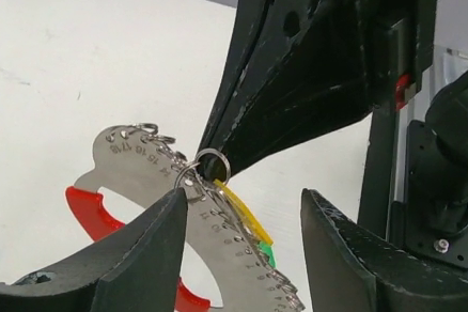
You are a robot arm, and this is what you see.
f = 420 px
- How far away from the viewer does the silvery curved plate at (x=224, y=240) sit?
[A] 56 mm
[B] 106 mm
[C] 201 mm
- [C]
- Is the red grip at (x=90, y=213) right of the gripper or left of it?
[A] left
[B] right
- [A]
- How far to the side of the end effector does the silvery curved plate at (x=224, y=240) lie? Answer in mm.
- left: 9 mm
- What depth would a depth sensor at the camera report for the red grip at (x=90, y=213)?
[A] 472 mm
[B] 229 mm
- [B]
